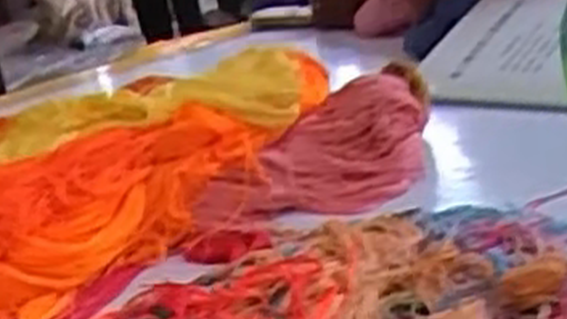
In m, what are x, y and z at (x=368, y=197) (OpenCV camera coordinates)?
(0.072, 0.033, 0.886)

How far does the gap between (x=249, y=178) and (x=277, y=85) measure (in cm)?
9.3

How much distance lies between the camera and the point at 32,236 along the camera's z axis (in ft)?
2.638

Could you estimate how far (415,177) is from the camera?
90.4 centimetres

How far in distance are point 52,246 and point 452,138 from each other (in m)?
0.443

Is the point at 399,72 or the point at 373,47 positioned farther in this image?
the point at 373,47

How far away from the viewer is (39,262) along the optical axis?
80.7 centimetres

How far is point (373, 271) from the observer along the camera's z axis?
63.5 centimetres

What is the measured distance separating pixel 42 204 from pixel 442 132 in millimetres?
440

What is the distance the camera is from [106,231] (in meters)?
0.820

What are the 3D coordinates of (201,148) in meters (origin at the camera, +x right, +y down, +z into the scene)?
(-0.068, -0.009, 0.883)

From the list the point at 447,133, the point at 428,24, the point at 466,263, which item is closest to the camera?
the point at 466,263

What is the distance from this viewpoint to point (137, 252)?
0.838 metres

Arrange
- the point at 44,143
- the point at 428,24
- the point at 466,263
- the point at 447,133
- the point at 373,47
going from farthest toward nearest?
the point at 373,47
the point at 428,24
the point at 447,133
the point at 44,143
the point at 466,263

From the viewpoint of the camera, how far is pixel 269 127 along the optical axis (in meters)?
0.915

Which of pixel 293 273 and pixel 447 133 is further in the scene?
pixel 447 133

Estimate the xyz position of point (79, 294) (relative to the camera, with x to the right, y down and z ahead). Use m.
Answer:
(-0.153, 0.101, 0.793)

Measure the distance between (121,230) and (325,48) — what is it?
2.267 ft

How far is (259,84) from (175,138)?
0.319 ft

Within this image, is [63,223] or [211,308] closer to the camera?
[211,308]

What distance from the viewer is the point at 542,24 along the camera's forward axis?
44.26 inches

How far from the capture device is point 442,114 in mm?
1095

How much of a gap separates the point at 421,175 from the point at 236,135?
0.163 metres
